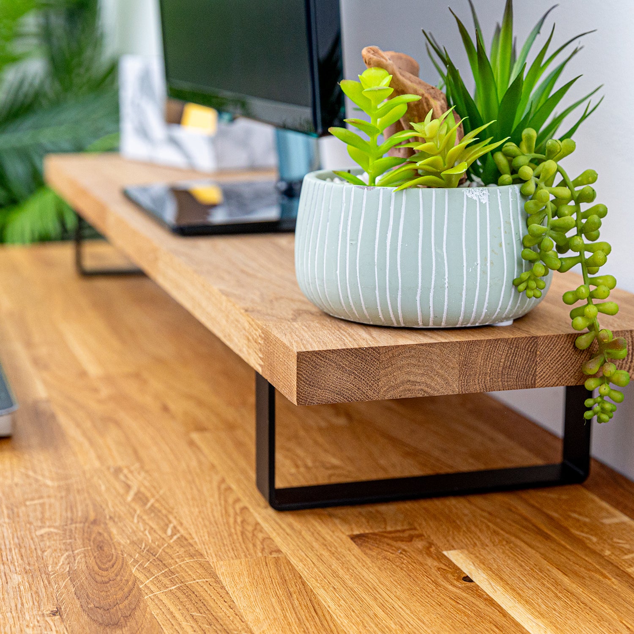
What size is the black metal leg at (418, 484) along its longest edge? The longest side of the black metal leg at (418, 484) is approximately 21.9 centimeters.
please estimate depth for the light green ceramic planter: The picture puts the light green ceramic planter at a depth of 80.8 centimeters.
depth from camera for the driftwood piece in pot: The driftwood piece in pot lies at roughly 82.6 centimeters from the camera.
